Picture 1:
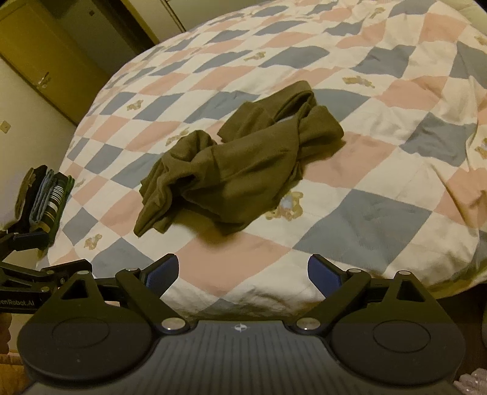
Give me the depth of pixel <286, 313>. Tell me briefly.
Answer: Looks like 30.6 centimetres.
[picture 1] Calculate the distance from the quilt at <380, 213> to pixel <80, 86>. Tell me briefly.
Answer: Around 253.0 centimetres.
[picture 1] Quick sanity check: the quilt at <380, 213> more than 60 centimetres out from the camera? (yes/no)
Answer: No
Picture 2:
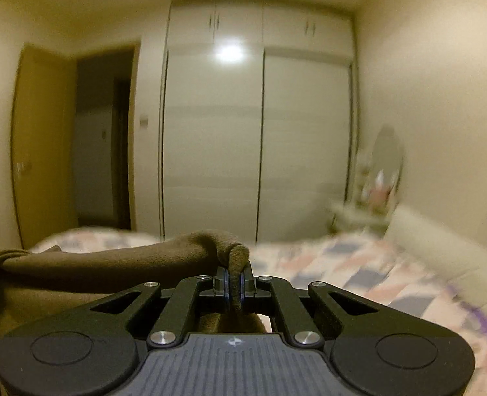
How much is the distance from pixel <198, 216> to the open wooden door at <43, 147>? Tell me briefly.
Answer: Straight line: 160.3 centimetres.
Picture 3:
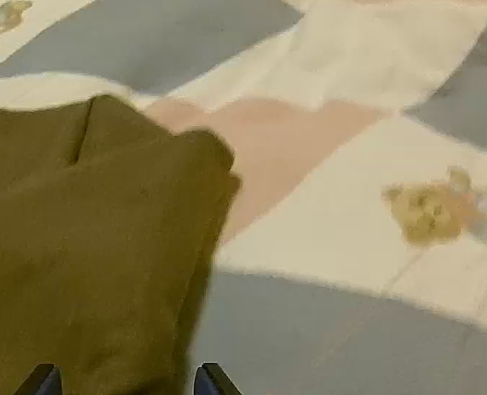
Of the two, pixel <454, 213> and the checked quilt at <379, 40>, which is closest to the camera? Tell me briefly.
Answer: That would be pixel <454, 213>.
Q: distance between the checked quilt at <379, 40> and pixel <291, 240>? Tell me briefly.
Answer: Approximately 17.5 centimetres.
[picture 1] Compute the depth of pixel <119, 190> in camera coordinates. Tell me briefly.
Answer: I'd estimate 56.3 centimetres.
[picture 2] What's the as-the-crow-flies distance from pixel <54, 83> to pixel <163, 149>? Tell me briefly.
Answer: The distance is about 134.0 centimetres.
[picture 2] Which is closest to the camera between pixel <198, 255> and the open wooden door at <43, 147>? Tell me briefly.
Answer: I'd say pixel <198, 255>.
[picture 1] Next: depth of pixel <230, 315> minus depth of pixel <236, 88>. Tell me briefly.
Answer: Around -25.0 centimetres, I think.
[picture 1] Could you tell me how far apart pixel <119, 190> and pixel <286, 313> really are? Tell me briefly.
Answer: 52.2 centimetres
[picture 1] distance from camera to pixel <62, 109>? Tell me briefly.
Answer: Somewhere near 141.8 centimetres.
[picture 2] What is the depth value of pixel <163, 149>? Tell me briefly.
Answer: Estimated at 202.3 centimetres.
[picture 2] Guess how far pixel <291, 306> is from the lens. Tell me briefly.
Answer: 7.2 centimetres.
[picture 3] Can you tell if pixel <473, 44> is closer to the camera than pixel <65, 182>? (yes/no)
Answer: No
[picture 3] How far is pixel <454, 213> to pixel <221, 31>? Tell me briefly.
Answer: Approximately 19.7 centimetres.
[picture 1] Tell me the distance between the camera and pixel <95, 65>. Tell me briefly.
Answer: It's roughly 170.8 centimetres from the lens.
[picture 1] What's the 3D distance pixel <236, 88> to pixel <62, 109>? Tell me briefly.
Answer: It comes to 189.5 centimetres.
